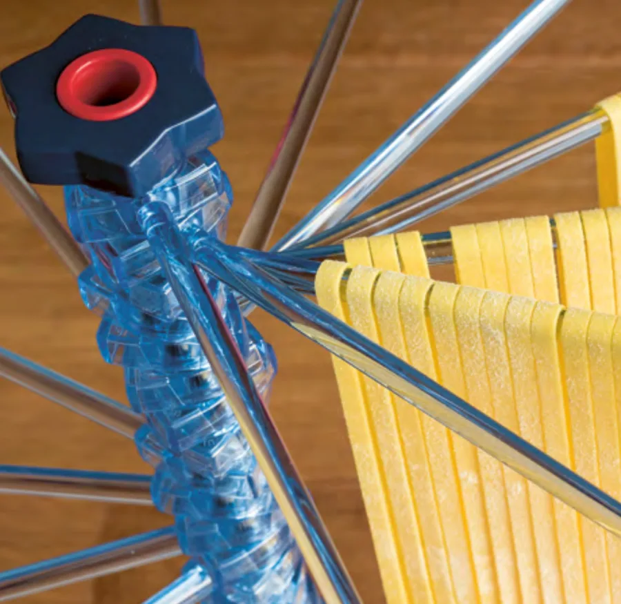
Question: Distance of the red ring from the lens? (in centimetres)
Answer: 42.1 centimeters

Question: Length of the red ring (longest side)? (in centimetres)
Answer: 2.6 centimeters

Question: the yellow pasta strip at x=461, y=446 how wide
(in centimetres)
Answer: 0.5 centimeters

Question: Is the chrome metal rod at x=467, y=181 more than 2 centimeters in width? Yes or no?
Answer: no

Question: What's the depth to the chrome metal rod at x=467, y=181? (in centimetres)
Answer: 45.9 centimeters

